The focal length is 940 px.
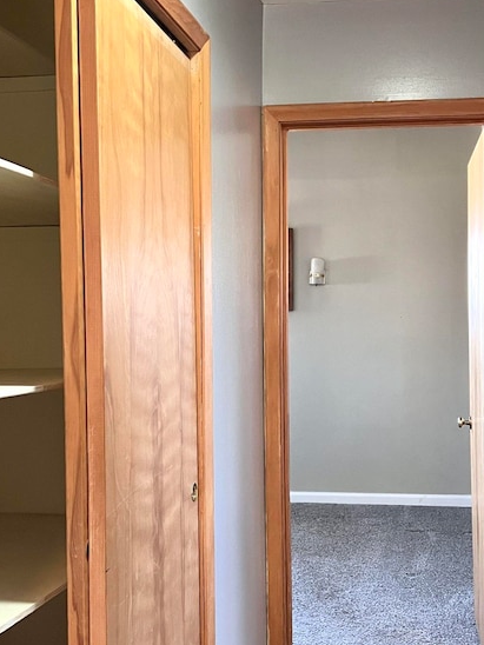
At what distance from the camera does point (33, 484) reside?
7.63ft

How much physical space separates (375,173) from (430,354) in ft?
4.14

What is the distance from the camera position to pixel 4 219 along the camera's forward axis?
2.21 metres

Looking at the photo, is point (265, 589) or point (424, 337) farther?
point (424, 337)

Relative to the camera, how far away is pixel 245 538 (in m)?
2.89

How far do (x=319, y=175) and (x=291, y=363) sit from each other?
1277mm

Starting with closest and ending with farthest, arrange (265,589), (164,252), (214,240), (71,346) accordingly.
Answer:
1. (71,346)
2. (164,252)
3. (214,240)
4. (265,589)

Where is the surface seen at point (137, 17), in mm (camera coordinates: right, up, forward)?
(-208, 604, 1911)

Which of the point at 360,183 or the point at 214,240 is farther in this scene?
the point at 360,183

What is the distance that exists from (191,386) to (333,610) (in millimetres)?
2259

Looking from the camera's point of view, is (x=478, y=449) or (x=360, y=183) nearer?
(x=478, y=449)

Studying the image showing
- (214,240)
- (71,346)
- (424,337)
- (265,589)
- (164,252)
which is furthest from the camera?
(424,337)

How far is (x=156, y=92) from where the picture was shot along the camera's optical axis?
2.03m

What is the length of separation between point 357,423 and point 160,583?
451 cm

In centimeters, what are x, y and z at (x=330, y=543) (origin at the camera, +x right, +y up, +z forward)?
(51, -127, 538)

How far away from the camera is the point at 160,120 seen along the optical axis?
2.07m

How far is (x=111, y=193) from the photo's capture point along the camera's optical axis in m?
1.74

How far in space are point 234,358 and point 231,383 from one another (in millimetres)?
89

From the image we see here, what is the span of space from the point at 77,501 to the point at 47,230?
87 centimetres

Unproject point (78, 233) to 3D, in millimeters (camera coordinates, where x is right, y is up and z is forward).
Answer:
(-287, 155, 1666)

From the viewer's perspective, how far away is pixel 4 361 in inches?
91.0

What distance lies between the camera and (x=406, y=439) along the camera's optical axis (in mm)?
6344

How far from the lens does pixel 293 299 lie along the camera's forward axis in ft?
21.3
